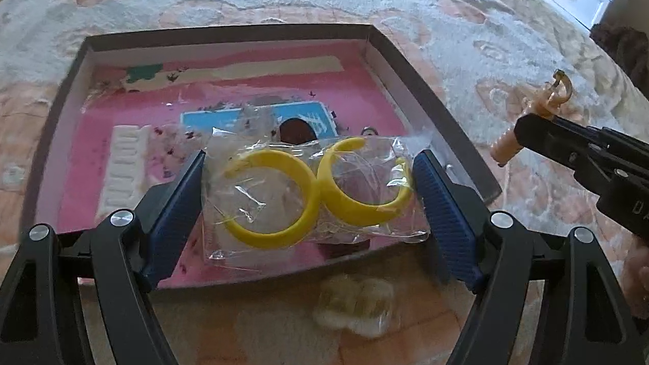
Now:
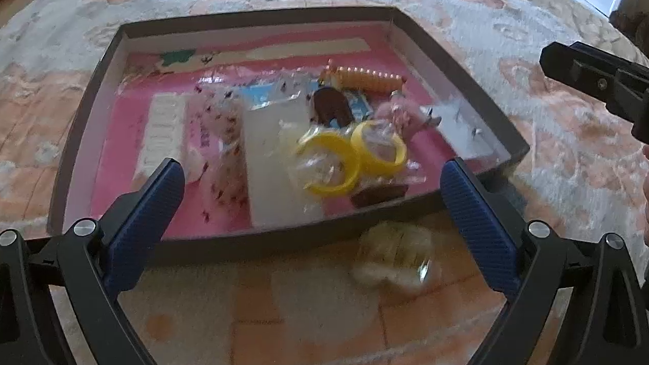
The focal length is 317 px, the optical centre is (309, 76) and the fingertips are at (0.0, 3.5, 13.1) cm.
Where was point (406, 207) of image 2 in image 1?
[369, 257]
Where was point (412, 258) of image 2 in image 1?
[372, 308]
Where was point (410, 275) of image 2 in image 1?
[369, 324]
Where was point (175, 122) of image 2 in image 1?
[138, 148]
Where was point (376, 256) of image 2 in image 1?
[337, 305]
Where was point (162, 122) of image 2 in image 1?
[125, 148]
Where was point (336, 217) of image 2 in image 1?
[302, 269]
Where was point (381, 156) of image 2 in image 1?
[348, 194]
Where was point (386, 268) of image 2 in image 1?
[346, 316]
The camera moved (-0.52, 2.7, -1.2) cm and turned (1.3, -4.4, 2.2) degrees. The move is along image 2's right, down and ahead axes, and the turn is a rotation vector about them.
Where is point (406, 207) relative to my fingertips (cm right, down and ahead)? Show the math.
In image 1: (369, 257)
Lens distortion: too large to triangulate
Depth by eye ≈ 15.0 cm
Right of the camera ≈ 5.0 cm
Down from the camera ≈ 6.8 cm
From the fingertips = (right, down, depth) - fingertips = (5.0, 6.8, 15.0) - (0.0, 3.5, 13.1) = (5.0, 3.3, 1.9) cm
Between the fingers? no
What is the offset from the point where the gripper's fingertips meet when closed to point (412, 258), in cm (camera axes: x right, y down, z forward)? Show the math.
In image 1: (372, 308)
Lens distortion: too large to triangulate
Depth by eye ≈ 12.6 cm
Right of the camera ≈ 4.8 cm
Down from the camera ≈ 8.6 cm
From the fingertips = (right, down, depth) - fingertips = (4.8, 8.6, 12.6) - (0.0, 3.5, 13.1) = (4.8, 5.1, -0.5) cm
Between the fingers? no
